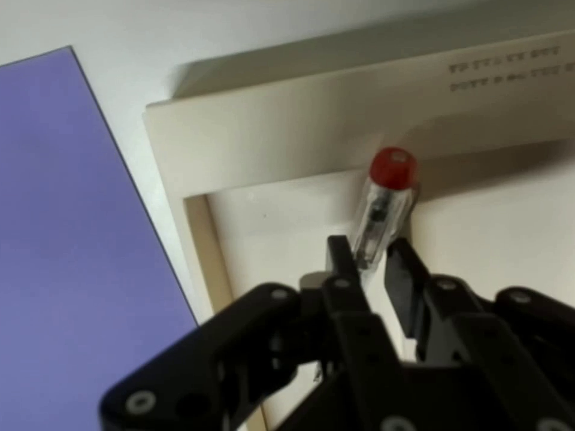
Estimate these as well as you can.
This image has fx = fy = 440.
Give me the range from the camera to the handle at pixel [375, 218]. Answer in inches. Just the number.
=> 6
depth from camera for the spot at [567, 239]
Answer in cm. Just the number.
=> 21
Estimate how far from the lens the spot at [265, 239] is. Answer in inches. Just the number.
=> 8
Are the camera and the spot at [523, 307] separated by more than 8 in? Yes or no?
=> No
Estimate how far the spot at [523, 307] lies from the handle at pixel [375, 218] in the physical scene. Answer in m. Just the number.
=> 0.05
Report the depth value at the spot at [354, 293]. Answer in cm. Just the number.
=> 12
